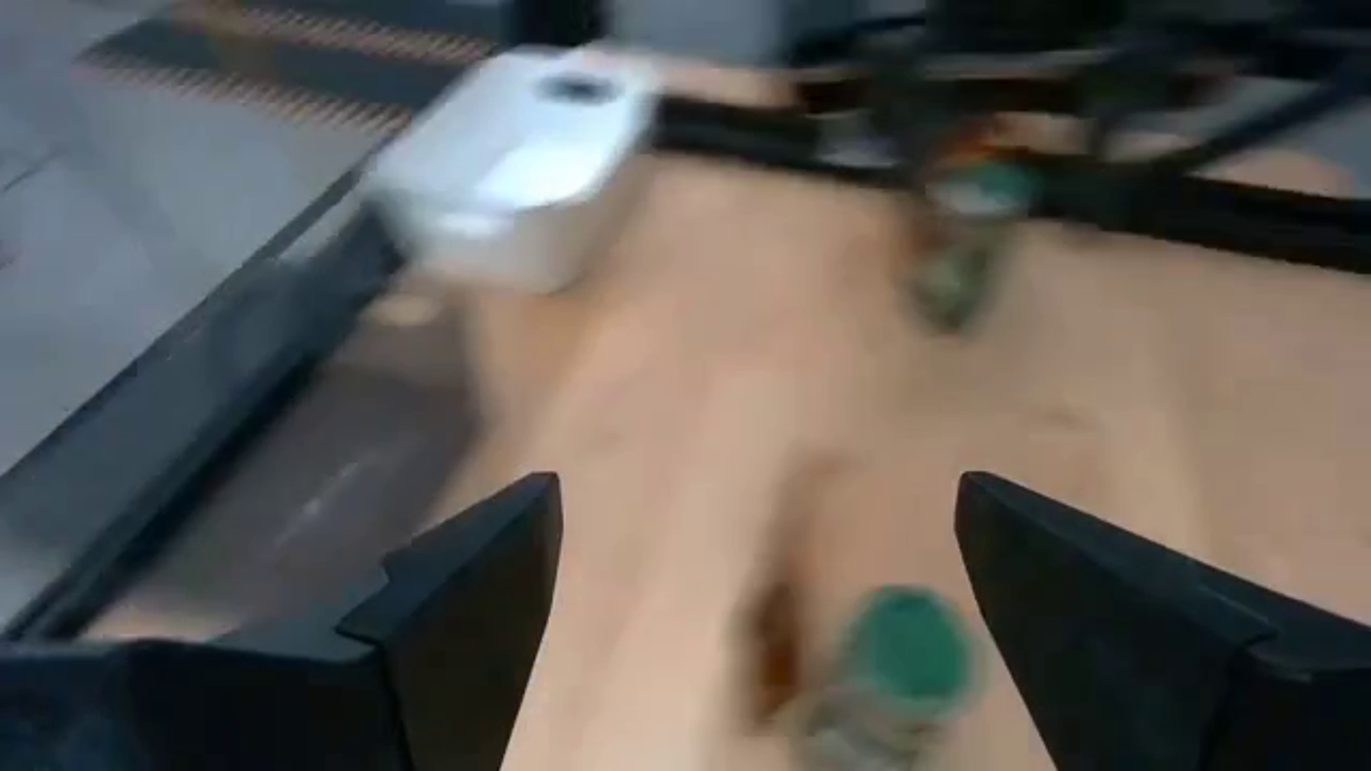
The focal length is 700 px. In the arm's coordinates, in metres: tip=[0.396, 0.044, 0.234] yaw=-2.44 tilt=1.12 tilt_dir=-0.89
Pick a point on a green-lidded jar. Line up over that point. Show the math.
Green-lidded jar: pixel (892, 694)
Going straight down, the gripper lands: below the picture
Offset right in the picture ≈ 0.056 m
Offset up in the picture ≈ 0.020 m
Picture right, in the arm's axes = (cos(yaw), sin(yaw)) = (cos(-2.44), sin(-2.44)) = (-0.764, -0.645)
Picture up, in the arm's axes = (-sin(yaw), cos(yaw)) = (0.645, -0.764)
Move = offset right × picture right + offset up × picture up = 0.056 × (-0.764, -0.645) + 0.020 × (0.645, -0.764) = (-0.030, -0.051) m
Target = tip + move = (0.396, 0.044) + (-0.030, -0.051) = (0.366, -0.007) m
Distance to move = √((-0.030)² + (-0.051)²) = 0.059 m
Lined up before the move (within 0.02 m)? 0.059 ≥ 0.02, so no
